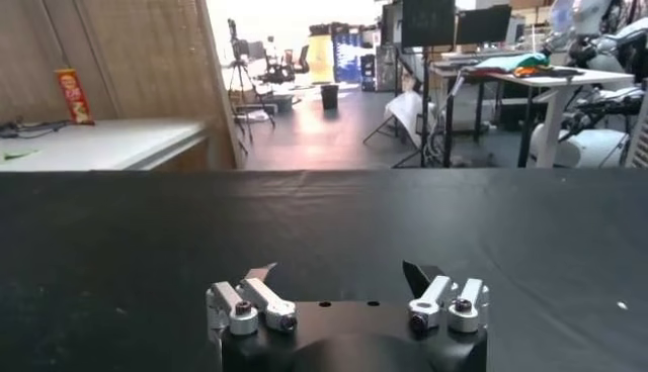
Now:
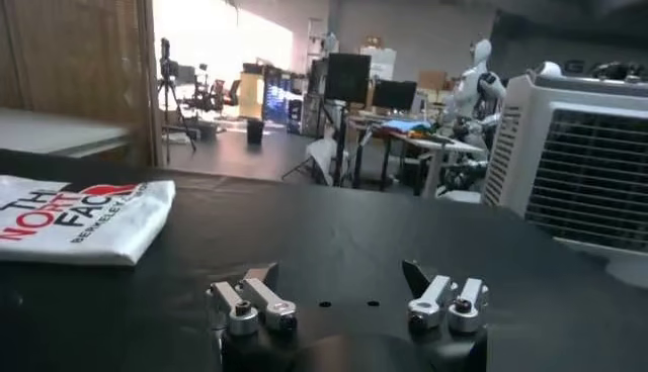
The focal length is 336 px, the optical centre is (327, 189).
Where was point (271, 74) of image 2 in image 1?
[338, 31]
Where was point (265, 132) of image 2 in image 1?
[340, 95]
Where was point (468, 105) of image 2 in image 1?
[592, 17]
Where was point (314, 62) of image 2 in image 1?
[384, 7]
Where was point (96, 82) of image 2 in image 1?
[170, 79]
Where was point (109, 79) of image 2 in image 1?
[181, 73]
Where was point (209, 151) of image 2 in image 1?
[287, 124]
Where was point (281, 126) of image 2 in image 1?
[356, 86]
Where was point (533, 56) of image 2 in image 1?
out of view
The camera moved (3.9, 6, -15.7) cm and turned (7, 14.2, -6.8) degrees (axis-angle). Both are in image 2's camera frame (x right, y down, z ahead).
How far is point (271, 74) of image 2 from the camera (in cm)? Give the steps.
Same point in image 1: (338, 31)
Lens distortion: small
With the camera's turn undone = (338, 31) rotated by (-7, -14.2, 6.8) degrees = (271, 74)
Disparity in x = 271 - 271 = 0 px, too small to triangulate
Depth ≈ 618.6 cm
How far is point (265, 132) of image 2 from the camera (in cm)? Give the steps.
Same point in image 1: (340, 95)
Lens distortion: small
With the camera's turn undone = (340, 95) rotated by (-7, -14.2, 6.8) degrees = (265, 134)
Disparity in y = 134 - 132 = 2 px, too small to triangulate
Depth ≈ 625.7 cm
